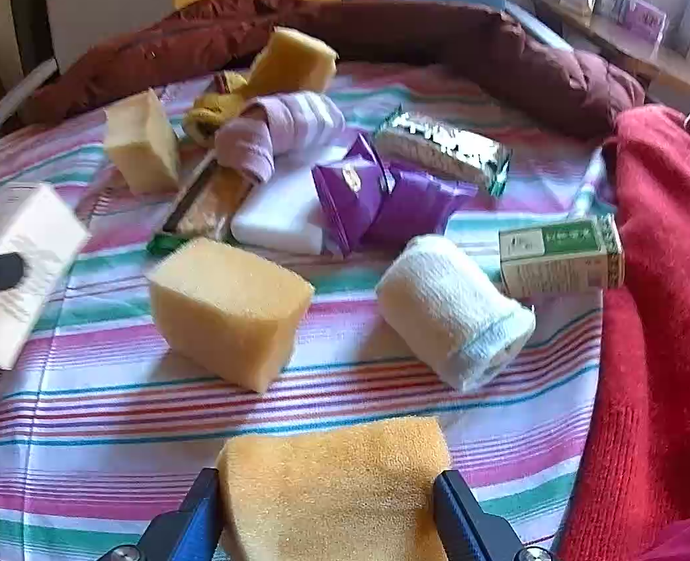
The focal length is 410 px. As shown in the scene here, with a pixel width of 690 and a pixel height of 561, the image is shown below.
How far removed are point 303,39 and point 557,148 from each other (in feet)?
0.784

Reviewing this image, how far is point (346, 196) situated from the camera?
0.225m

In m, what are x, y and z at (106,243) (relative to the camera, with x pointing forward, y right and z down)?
(0.255, -0.168, -0.034)

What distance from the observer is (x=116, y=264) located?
0.794ft

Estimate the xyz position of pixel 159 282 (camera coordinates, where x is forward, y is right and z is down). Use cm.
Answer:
(16.2, -7.9, -0.2)

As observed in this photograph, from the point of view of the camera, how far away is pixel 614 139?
298 millimetres

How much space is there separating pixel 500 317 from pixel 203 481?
0.136 metres

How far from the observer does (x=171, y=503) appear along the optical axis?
0.151 metres

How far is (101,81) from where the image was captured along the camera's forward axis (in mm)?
373

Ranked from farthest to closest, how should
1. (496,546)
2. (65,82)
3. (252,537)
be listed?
(65,82) → (252,537) → (496,546)

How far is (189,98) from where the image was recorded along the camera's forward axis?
38.4 cm

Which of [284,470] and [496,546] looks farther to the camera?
[284,470]

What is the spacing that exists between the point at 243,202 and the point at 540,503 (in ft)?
0.765

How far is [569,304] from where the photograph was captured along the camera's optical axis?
0.207 meters

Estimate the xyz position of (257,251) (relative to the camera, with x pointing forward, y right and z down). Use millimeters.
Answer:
(245, -53, -19)

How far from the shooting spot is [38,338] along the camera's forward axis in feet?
0.678

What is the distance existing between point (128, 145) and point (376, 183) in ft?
0.555

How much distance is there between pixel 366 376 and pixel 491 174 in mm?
181

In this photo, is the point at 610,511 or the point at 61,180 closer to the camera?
the point at 610,511

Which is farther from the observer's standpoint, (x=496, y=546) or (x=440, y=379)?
(x=440, y=379)

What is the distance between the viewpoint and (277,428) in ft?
0.578

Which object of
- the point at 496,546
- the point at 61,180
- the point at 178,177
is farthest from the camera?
the point at 61,180

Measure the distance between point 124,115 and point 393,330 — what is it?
255mm
